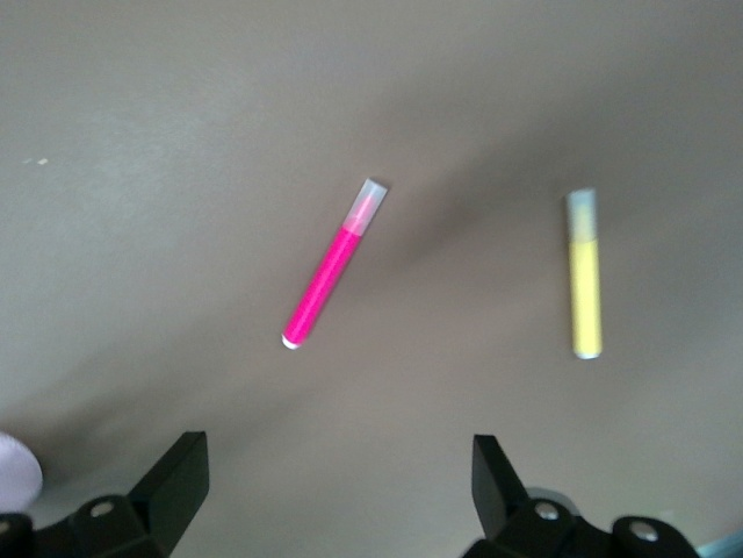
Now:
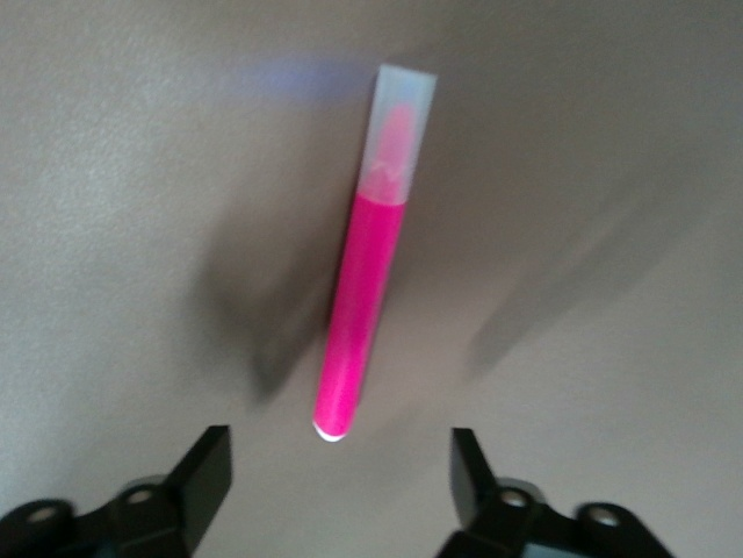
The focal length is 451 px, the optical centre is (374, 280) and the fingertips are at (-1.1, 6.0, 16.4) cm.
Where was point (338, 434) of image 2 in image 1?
[298, 343]
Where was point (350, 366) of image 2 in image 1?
[315, 302]
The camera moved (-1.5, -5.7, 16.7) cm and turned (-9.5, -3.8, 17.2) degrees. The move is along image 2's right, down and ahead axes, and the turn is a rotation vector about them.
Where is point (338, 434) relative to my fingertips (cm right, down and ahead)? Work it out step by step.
Match in image 1: (298, 343)
Lens distortion: small
With the camera's turn undone = (298, 343) rotated by (9.5, 3.8, -17.2) degrees = (339, 283)
Shift in y = 283 − 434 = -151 px
Pixels from centre = 283 − 280 = 3 px
Depth = (focal length × move down − pixels from centre × move ahead) ÷ shift = (451 × (-5.7) − 3 × 16.7) ÷ (-151) = (-2570.7 − 50.1) ÷ (-151) = -2620.8 ÷ (-151) = 17.4 cm
Right of the camera = (x − centre x) × depth ÷ focal length = (338 − 374) × 17.4 ÷ 451 = -1.4 cm
Down from the camera = (y − centre y) × depth ÷ focal length = (434 − 280) × 17.4 ÷ 451 = 5.9 cm
From the fingertips = (right, down, depth) − fingertips = (-1.4, 5.9, 17.4) − (-1.1, 6.0, 16.4) = (-0.3, -0.1, 1.0) cm
Would the fingertips close on that exact spot? maybe
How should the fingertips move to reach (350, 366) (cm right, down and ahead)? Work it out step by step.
Match in image 1: (315, 302)
Lens distortion: small
With the camera's turn undone = (315, 302) rotated by (9.5, 3.8, -17.2) degrees = (343, 240)
Shift in y = 240 − 366 = -126 px
Pixels from centre = 240 − 280 = -40 px
Depth = (focal length × move down − pixels from centre × move ahead) ÷ shift = (451 × (-5.7) − (-40) × 16.7) ÷ (-126) = (-2570.7 − (-668)) ÷ (-126) = -1902.7 ÷ (-126) = 15.1 cm
Right of the camera = (x − centre x) × depth ÷ focal length = (350 − 374) × 15.1 ÷ 451 = -0.8 cm
Down from the camera = (y − centre y) × depth ÷ focal length = (366 − 280) × 15.1 ÷ 451 = 2.9 cm
From the fingertips = (right, down, depth) − fingertips = (-0.8, 2.9, 15.1) − (-1.1, 6.0, 16.4) = (0.3, -3.1, -1.3) cm
Would the fingertips close on that exact spot? no
